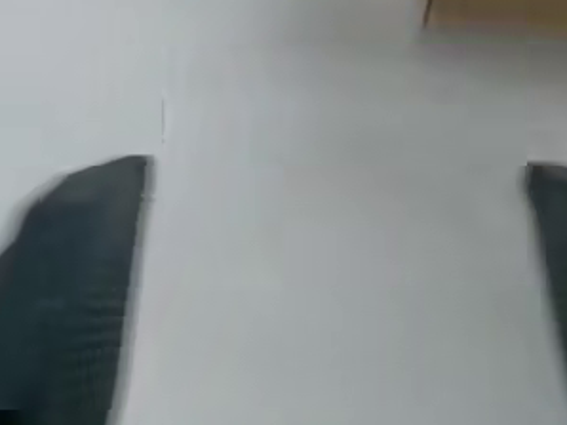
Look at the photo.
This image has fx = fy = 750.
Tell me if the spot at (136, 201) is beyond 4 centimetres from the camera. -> yes
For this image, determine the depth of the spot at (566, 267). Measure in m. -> 0.092 metres
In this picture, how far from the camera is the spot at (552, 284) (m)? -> 0.096 metres
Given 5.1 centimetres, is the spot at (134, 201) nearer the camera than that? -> no
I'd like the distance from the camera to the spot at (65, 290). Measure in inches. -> 2.7 inches
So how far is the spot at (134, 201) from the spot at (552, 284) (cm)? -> 5.4 centimetres
